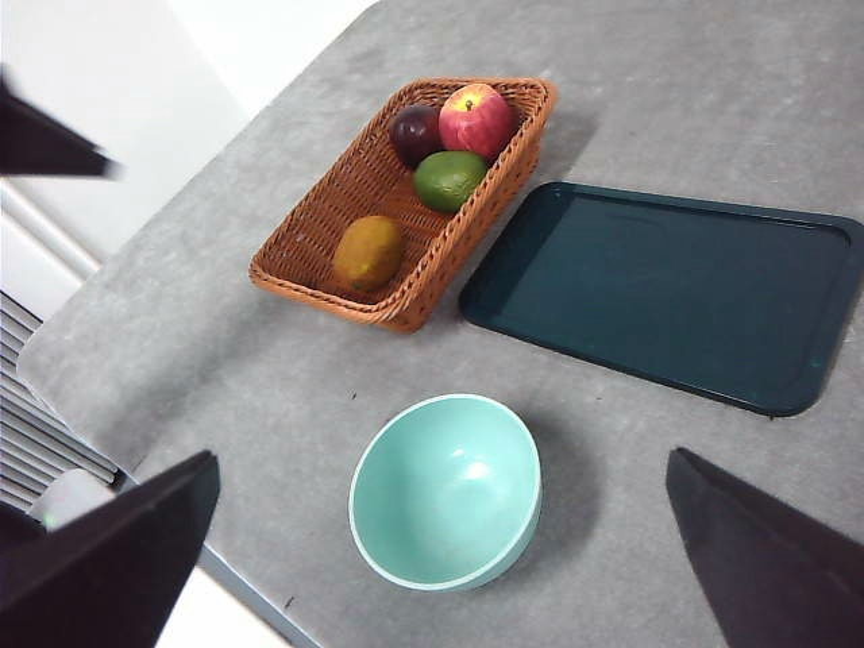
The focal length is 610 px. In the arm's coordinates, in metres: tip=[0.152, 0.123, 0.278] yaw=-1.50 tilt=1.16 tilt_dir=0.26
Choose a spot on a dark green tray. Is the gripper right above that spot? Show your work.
Dark green tray: at (716, 300)
Spot straight below the gripper: below the picture
Gap right in the picture ≈ 0.100 m
Gap up in the picture ≈ 0.239 m
Picture right, in the arm's axes = (cos(yaw), sin(yaw)) = (cos(-1.50), sin(-1.50)) = (0.071, -0.997)
Picture up, in the arm's axes = (-sin(yaw), cos(yaw)) = (0.997, 0.071)
Move = gap right × picture right + gap up × picture up = 0.100 × (0.071, -0.997) + 0.239 × (0.997, 0.071) = (0.245, -0.083) m
Target = tip + move = (0.152, 0.123) + (0.245, -0.083) = (0.397, 0.040) m
Distance to move = √(0.245² + (-0.083)²) = 0.259 m
Lined up (within 0.02 m)? 0.259 ≥ 0.02, so no
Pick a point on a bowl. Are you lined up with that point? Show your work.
Bowl: at (446, 485)
Spot straight below the gripper: below the picture
Gap right in the picture ≈ -0.100 m
Gap up in the picture ≈ 0.134 m
Picture right, in the arm's axes = (cos(yaw), sin(yaw)) = (cos(-1.50), sin(-1.50)) = (0.071, -0.997)
Picture up, in the arm's axes = (-sin(yaw), cos(yaw)) = (0.997, 0.071)
Move = gap right × picture right + gap up × picture up = -0.100 × (0.071, -0.997) + 0.134 × (0.997, 0.071) = (0.126, 0.109) m
Target = tip + move = (0.152, 0.123) + (0.126, 0.109) = (0.278, 0.232) m
Distance to move = √(0.126² + 0.109²) = 0.167 m
Lined up (within 0.02 m)? 0.167 ≥ 0.02, so no
